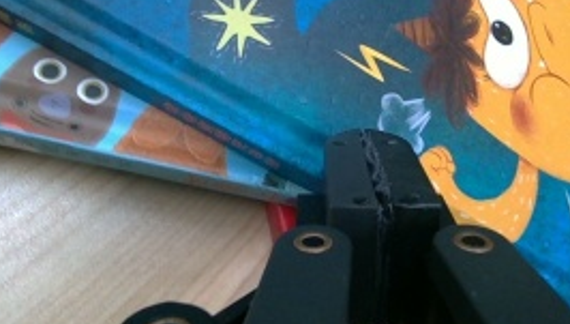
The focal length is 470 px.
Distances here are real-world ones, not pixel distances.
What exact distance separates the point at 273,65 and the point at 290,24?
1.4 cm

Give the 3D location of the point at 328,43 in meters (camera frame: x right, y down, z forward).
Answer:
(0.011, -0.030, 0.116)

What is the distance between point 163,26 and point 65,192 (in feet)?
0.163

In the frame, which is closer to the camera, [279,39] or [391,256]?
[391,256]

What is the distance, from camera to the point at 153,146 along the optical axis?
10.6 cm

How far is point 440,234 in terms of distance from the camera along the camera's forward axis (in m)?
0.073

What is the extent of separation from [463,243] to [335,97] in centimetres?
5.1

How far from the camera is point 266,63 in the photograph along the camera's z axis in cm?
10.5

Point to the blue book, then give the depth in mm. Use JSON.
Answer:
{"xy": [526, 43], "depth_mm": 158}

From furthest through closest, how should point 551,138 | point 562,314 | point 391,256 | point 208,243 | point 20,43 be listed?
1. point 551,138
2. point 208,243
3. point 20,43
4. point 391,256
5. point 562,314

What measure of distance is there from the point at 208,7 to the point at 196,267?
0.209 feet

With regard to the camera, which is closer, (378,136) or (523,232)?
(378,136)

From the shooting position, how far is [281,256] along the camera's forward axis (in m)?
0.070

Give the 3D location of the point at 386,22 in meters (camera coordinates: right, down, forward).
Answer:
(0.029, -0.039, 0.130)

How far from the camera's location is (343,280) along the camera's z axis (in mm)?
64

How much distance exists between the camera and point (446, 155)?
4.76 inches

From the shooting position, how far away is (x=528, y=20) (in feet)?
0.530

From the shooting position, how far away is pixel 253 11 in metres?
0.108
